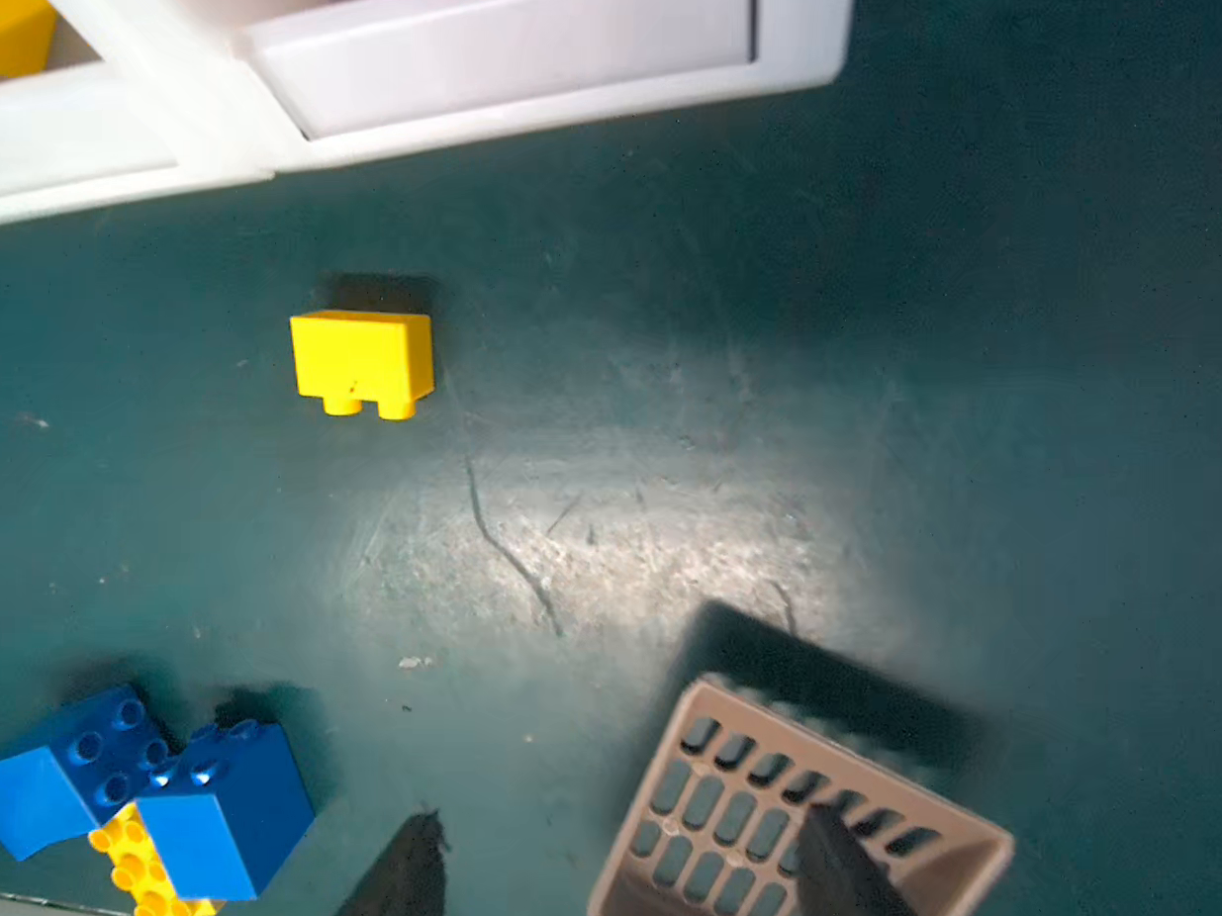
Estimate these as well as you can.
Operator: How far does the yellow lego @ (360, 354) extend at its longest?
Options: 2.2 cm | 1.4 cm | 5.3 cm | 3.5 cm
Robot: 3.5 cm
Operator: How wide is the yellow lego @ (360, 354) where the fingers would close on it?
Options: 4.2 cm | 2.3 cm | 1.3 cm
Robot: 2.3 cm
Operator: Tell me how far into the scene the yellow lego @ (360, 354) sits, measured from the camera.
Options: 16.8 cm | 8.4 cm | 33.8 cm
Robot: 16.8 cm
